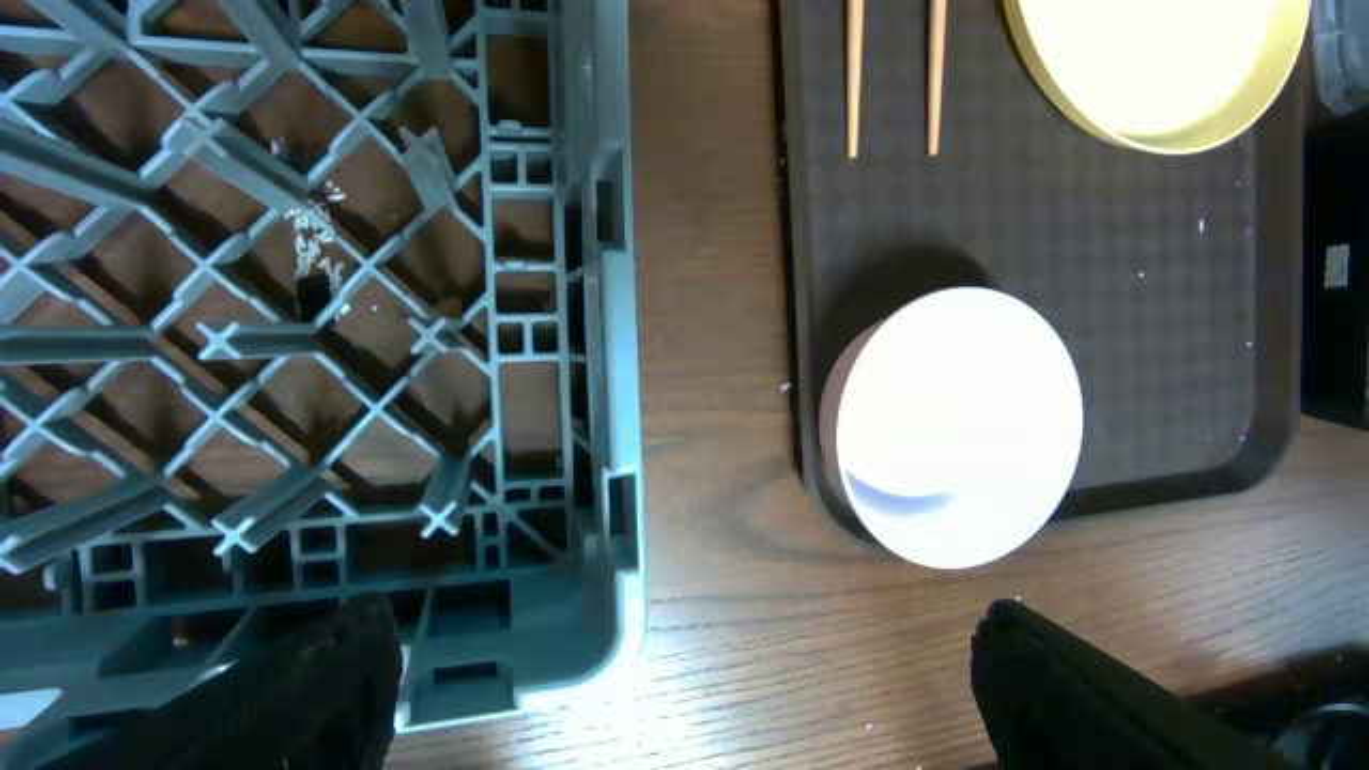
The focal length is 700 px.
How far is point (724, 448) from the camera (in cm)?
31.7
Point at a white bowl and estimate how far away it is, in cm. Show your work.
Location: (952, 398)
Endpoints: (850, 501), (1067, 353)
Size in the image = sqrt((1067 - 850)^2 + (501 - 353)^2) = 263 px
True size: about 11.5 cm
Depth = focal length * true size / size in the image = 700 * 11.5 / 263 = 30.6 cm
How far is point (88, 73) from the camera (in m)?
0.239
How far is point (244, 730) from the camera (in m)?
0.064
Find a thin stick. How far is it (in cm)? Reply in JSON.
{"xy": [852, 86], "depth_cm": 31.6}
